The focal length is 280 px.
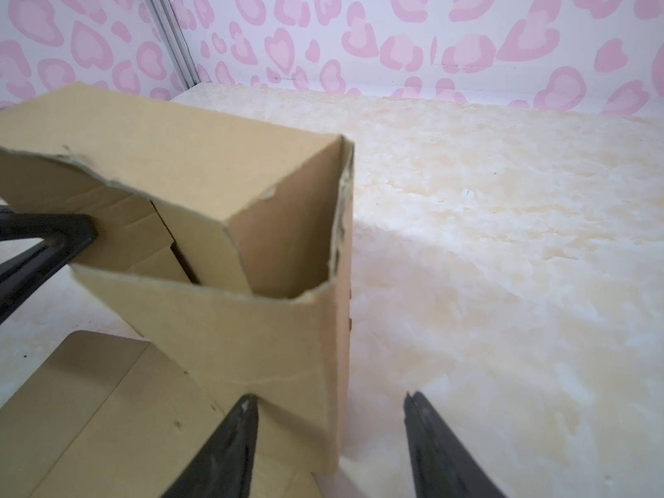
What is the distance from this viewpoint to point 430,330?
219 millimetres

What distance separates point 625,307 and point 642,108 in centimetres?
34.6

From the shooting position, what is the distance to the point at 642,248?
0.243 meters

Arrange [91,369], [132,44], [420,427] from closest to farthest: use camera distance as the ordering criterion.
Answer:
[420,427], [91,369], [132,44]

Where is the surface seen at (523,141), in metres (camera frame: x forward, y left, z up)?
(0.363, -0.247, 0.130)

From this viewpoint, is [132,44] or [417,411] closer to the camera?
[417,411]

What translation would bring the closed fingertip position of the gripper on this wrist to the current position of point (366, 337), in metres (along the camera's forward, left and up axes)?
(0.127, -0.029, -0.015)

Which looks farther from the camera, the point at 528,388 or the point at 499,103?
the point at 499,103

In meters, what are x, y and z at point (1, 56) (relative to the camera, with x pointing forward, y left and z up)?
(0.455, 0.543, 0.297)

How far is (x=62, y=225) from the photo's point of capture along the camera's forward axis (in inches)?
5.63

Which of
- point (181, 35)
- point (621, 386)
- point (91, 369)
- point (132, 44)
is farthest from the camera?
point (181, 35)

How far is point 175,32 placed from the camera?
646 mm

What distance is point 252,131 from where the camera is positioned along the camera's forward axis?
0.327 ft

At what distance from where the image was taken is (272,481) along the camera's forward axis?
0.558 ft

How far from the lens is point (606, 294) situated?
0.221 meters

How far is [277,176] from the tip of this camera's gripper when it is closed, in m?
0.073

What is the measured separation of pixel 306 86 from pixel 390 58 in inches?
7.45

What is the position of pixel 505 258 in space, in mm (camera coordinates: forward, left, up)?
(253, -156, -8)

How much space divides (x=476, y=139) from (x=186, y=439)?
437 mm

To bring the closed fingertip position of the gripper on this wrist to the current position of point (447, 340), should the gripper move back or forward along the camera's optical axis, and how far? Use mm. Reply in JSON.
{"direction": "forward", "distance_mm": 118}

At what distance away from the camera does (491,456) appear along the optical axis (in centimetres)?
16.6

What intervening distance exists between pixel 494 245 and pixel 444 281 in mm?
65

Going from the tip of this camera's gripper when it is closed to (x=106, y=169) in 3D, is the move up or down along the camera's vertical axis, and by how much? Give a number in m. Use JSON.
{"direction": "up", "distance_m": 0.074}

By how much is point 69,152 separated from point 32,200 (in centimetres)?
6.9

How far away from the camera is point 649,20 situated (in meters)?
0.336

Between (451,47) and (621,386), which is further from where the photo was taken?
(451,47)
